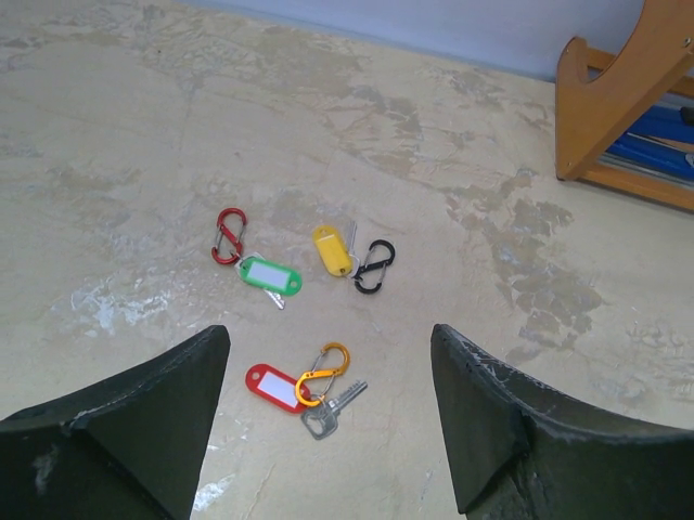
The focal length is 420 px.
Is the green key at pixel 261,273 too wide to be grasped by fingers that can open only to 31mm? Return a boolean.
False
In the frame, is the yellow key at pixel 331,246 to the right or to the left of the red clip at pixel 222,232?
Right
Does the yellow key at pixel 331,246 have a width larger than 8.7mm? Return a boolean.
True
With respect to the black clip at pixel 382,264, what is the relative position of the green key at pixel 261,273 along the camera's left/right, up/down and forward/back axes?
95mm left, then 7mm down, then 19mm back
